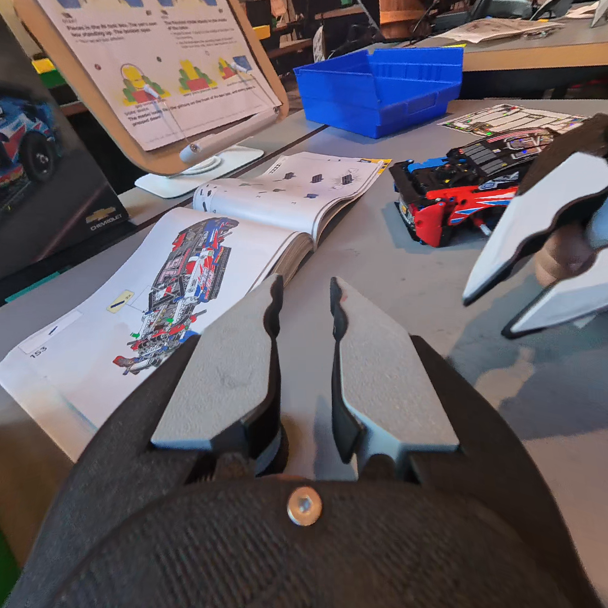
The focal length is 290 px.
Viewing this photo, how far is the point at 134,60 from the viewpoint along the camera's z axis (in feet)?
1.265

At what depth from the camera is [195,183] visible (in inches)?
20.16

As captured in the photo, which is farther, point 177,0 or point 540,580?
point 177,0

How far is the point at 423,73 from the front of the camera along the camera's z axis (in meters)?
0.606

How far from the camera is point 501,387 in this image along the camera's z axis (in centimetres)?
18.6

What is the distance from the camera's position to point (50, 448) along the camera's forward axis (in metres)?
0.204

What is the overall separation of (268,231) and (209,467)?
25.5 centimetres

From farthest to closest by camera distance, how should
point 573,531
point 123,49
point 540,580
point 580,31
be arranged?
1. point 580,31
2. point 123,49
3. point 573,531
4. point 540,580

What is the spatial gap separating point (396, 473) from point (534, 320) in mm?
103

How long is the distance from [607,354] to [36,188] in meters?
0.599

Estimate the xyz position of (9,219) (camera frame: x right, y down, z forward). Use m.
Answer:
(-0.366, -0.106, 0.364)

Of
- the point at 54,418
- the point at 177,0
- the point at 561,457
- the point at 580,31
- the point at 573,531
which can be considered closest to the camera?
the point at 573,531

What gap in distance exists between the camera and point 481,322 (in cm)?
22.4

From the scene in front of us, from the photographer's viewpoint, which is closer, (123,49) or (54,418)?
(54,418)

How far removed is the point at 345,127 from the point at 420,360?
65.2 cm

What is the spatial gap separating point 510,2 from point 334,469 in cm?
109.7

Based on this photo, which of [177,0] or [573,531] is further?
[177,0]

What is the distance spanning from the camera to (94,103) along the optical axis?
1.169 feet

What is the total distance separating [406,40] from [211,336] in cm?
110.7

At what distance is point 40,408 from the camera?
0.227m

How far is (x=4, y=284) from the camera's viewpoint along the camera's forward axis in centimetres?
37.2

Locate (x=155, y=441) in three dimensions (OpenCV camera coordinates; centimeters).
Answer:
(-3.3, 3.1, 6.4)

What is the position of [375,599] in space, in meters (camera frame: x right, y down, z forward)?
(0.010, 0.041, 0.040)
